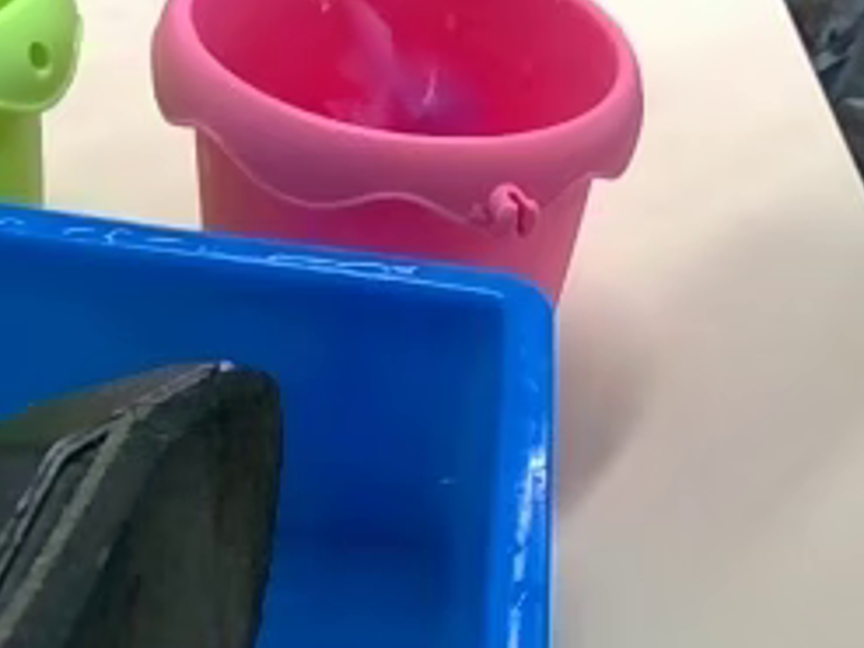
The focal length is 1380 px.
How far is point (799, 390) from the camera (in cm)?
40.4
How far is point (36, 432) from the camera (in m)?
0.07
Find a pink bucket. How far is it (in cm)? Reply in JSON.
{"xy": [313, 190], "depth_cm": 27.8}
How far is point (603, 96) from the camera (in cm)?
32.9
